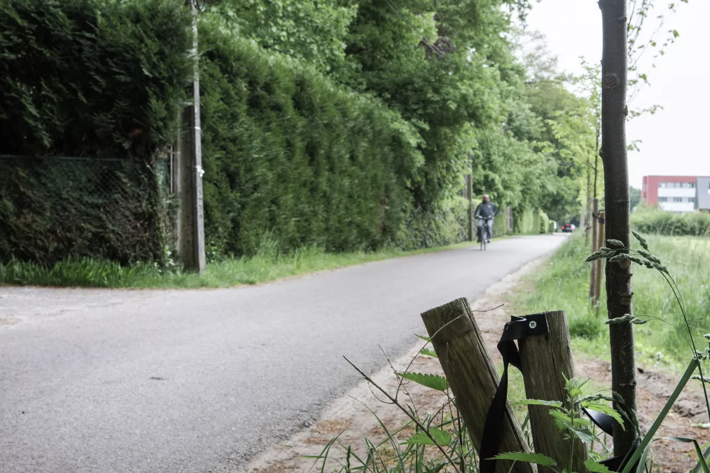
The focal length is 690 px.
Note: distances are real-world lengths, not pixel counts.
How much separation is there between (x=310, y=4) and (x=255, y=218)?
24.7 feet

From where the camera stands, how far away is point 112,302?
912 centimetres

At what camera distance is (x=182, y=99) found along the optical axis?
11610 mm

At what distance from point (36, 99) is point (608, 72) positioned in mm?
10580

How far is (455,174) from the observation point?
24.9 metres

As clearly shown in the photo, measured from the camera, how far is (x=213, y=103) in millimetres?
12400

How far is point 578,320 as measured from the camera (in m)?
6.89

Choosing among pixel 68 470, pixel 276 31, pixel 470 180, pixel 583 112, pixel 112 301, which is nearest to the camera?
pixel 68 470

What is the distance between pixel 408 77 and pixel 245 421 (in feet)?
59.3

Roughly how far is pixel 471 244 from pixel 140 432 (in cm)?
2583

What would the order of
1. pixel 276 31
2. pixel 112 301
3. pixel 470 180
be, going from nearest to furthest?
pixel 112 301 → pixel 276 31 → pixel 470 180

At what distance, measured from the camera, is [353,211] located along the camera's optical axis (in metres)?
18.2

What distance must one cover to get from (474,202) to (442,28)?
1044cm

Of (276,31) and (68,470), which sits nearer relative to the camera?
(68,470)

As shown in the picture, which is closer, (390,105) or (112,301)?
(112,301)

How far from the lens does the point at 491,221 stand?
25.0 meters

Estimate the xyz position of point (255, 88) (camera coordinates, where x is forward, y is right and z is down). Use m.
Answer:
(13.79, -1.98, -2.94)

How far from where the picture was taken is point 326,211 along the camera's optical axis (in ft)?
55.4

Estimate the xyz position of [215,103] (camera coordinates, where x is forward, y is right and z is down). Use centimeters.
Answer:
(1245, -250, -238)

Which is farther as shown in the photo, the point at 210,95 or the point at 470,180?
the point at 470,180

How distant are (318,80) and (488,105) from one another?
689 centimetres

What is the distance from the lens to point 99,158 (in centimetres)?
1118

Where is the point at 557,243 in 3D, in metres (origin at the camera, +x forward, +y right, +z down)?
(31.34, 9.30, 0.32)
